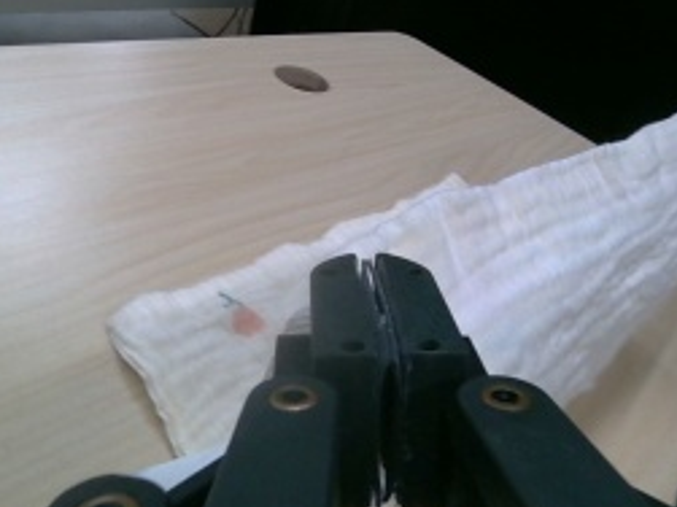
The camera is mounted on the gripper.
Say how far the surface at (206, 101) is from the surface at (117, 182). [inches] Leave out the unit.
5
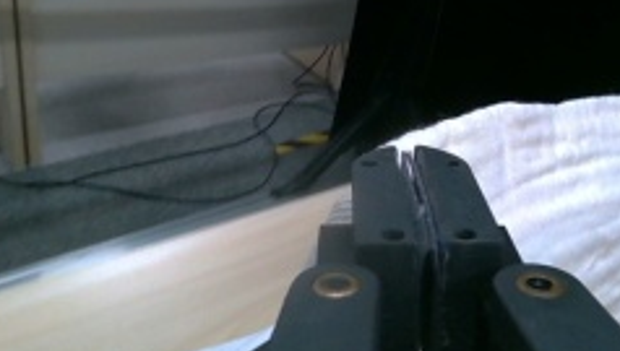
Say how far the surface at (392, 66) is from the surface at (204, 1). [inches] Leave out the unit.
21
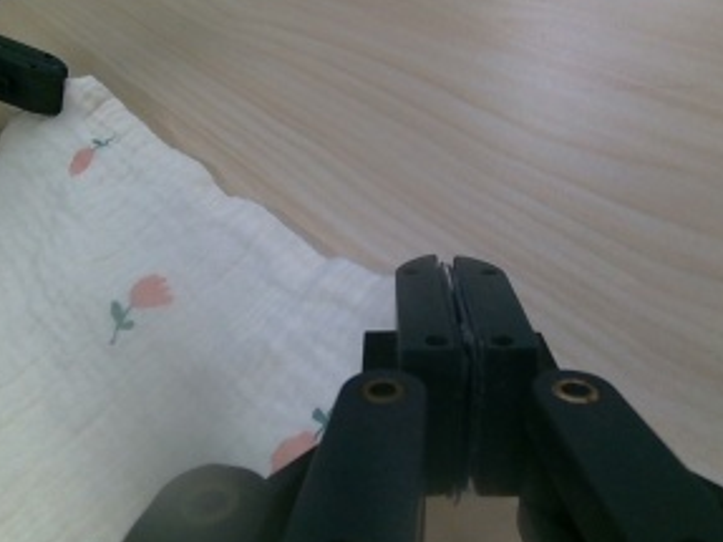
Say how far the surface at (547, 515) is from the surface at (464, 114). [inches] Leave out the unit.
7
